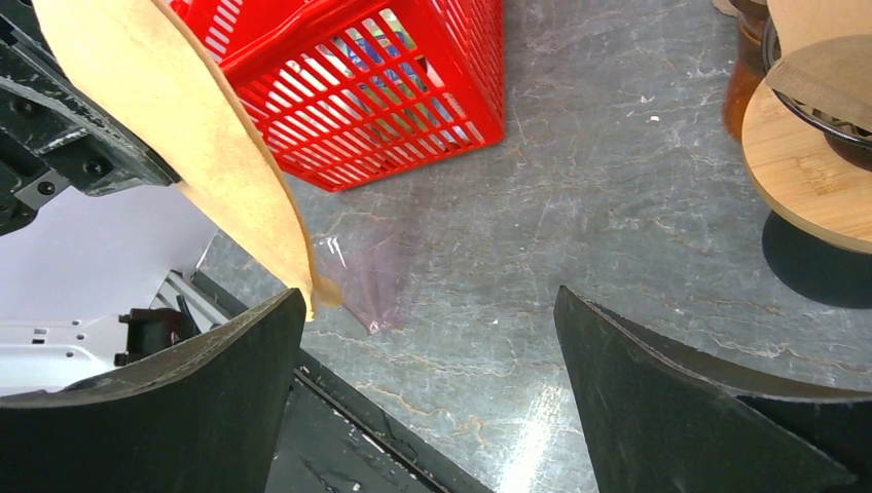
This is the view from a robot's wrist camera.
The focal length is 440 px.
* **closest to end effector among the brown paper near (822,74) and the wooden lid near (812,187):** The brown paper.
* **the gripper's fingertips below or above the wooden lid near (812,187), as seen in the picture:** Below.
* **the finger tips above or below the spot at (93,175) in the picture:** Below.
